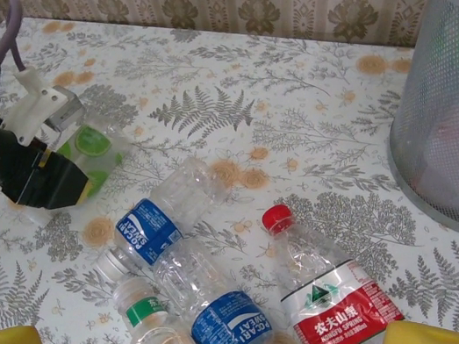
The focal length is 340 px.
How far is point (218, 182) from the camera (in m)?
0.42
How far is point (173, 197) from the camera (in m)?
0.38
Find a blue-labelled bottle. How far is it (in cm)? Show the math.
Pixel: (233, 331)
Endpoints: (196, 342), (251, 299)
Size in pixels = sqrt((251 - 196)**2 + (342 - 299)**2) = 70 px
Physical size ~ 6.2 cm
Distance = focal length * physical size / size in pixels = 340 * 6.2 / 70 = 30.1 cm
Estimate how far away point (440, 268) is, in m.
0.34
